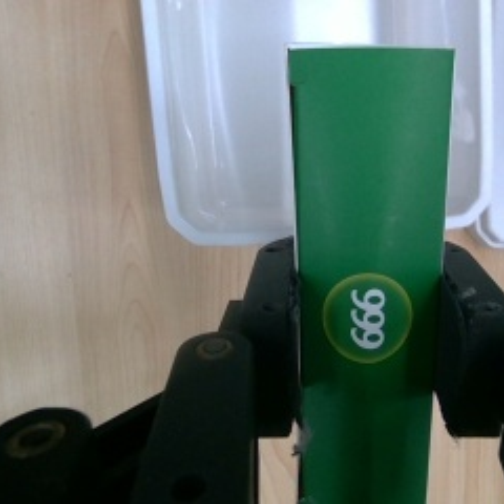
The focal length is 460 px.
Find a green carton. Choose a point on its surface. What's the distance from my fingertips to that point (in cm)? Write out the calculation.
Where the fingertips would meet: pixel (358, 278), depth ~ 11.2 cm
Green carton: pixel (370, 91), depth ~ 7.9 cm
Ahead = object depth - fingertip depth = 7.9 - 11.2 = -3.3 cm
Right of the fingertips ~ 0.0 cm
Down from the fingertips ~ -3.4 cm
Straight-line distance = sqrt(ahead**2 + right**2 + down**2) = sqrt((-3.3)**2 + 0.0**2 + (-3.4)**2) = 4.7 cm
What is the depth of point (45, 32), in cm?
33.2
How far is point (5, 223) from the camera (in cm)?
34.6
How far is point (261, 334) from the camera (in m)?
0.078
